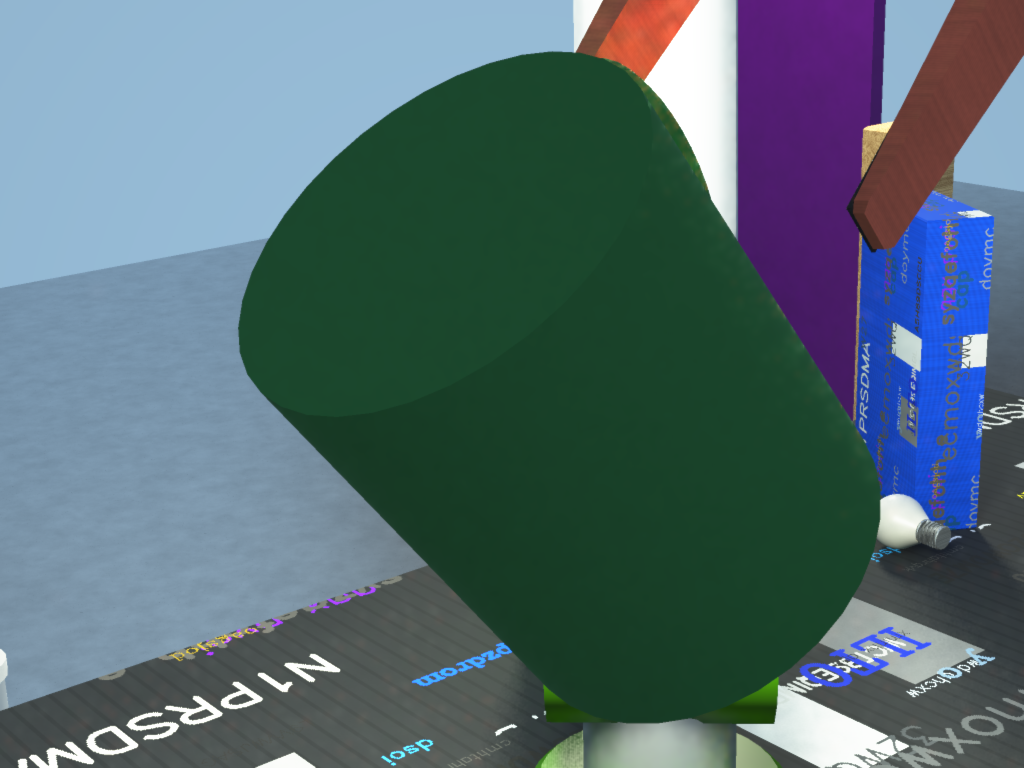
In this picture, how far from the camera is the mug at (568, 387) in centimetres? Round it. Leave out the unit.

23

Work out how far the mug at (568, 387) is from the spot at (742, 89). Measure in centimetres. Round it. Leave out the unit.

307

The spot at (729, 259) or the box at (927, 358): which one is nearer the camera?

spot at (729, 259)

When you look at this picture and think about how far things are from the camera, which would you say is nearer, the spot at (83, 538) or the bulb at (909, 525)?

bulb at (909, 525)

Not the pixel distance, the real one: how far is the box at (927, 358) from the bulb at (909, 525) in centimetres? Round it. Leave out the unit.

9

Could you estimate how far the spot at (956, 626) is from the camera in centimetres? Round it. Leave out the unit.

87

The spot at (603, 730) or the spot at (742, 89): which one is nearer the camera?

spot at (603, 730)

